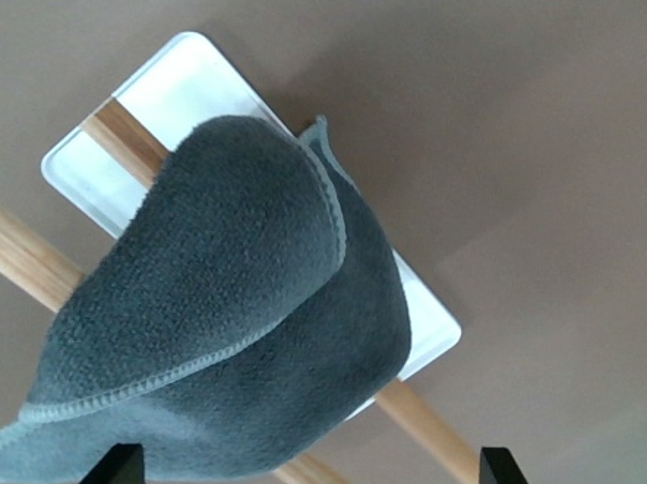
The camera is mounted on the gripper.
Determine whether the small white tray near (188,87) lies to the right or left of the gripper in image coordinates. left
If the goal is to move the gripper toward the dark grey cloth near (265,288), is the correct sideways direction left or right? left
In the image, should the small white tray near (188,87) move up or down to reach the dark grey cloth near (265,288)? down
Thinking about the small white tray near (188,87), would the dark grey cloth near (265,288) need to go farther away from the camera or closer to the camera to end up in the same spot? farther
